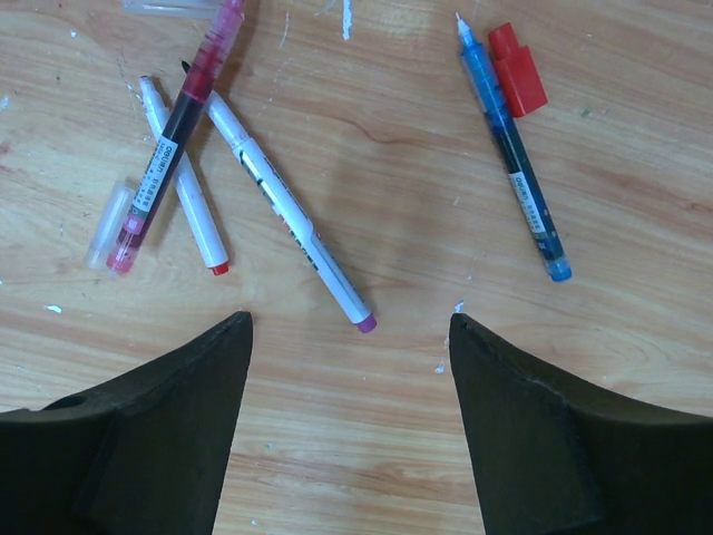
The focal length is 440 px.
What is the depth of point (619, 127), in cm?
18.4
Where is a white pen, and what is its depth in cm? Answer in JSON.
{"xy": [243, 145], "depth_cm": 17.1}
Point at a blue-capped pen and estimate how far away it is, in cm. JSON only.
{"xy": [476, 60], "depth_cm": 16.5}
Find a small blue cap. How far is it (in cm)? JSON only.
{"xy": [558, 268], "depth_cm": 19.6}
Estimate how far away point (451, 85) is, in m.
0.175
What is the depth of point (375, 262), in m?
0.201
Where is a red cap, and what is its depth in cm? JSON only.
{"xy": [516, 69], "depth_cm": 16.3}
